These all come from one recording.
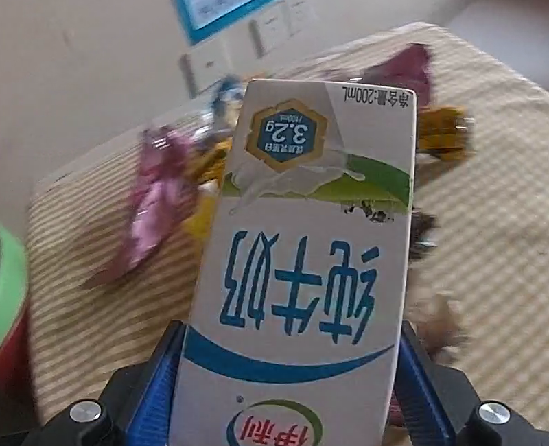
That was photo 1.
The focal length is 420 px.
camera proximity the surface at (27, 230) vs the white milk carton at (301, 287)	The white milk carton at (301, 287).
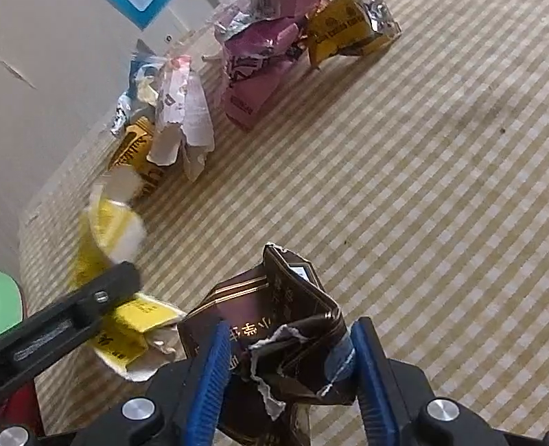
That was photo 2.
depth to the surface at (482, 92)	21 centimetres.
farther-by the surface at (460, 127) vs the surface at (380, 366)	12 centimetres.
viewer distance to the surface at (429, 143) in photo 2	21 centimetres.
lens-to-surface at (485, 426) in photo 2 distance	7 centimetres.
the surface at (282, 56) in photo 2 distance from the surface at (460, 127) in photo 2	13 centimetres.
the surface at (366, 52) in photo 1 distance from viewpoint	46 centimetres.
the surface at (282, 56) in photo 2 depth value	27 centimetres.
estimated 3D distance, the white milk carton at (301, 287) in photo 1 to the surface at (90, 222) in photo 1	31 centimetres.
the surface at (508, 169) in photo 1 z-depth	31 centimetres.
